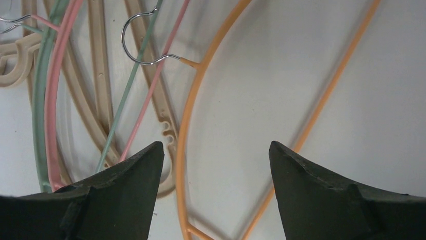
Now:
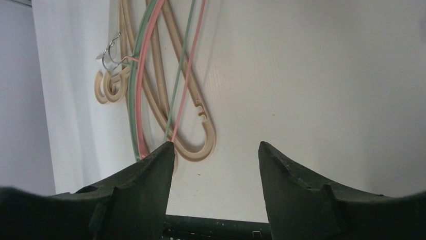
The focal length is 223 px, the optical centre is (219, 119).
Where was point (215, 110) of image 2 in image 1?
[190, 130]
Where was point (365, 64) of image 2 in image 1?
[400, 109]
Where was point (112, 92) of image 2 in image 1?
[0, 70]
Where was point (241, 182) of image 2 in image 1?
[217, 231]
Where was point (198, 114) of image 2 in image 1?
[162, 133]
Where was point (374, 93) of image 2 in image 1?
[403, 144]
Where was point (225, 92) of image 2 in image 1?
[209, 108]
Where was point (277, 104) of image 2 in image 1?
[283, 137]
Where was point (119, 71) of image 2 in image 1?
[17, 37]
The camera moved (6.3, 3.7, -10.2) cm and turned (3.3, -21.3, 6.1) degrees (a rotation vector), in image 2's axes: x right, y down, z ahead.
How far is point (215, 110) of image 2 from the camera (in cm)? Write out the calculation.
Match in image 1: (190, 130)
Lens distortion: small
With the camera's turn undone = (190, 130) rotated by (-3.3, 21.3, -6.1) degrees = (276, 142)
Disparity in x = 276 - 215 = 61 px
Pixels from centre = 276 - 219 = 57 px
Depth = (focal length × move right - pixels from centre × move ahead) / disparity = (223 × 6.3 - 57 × (-10.2)) / 61 = (1404.9 - (-581.4)) / 61 = 1986.3 / 61 = 32.6 cm
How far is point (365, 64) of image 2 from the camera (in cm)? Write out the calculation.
Match in image 1: (400, 109)
Lens distortion: small
With the camera's turn undone = (400, 109) rotated by (-3.3, 21.3, -6.1) degrees = (606, 84)
Disparity in x = 606 - 365 = 241 px
Pixels from centre = 606 - 219 = 387 px
Depth = (focal length × move right - pixels from centre × move ahead) / disparity = (223 × 6.3 - 387 × (-10.2)) / 241 = (1404.9 - (-3947.4)) / 241 = 5352.3 / 241 = 22.2 cm
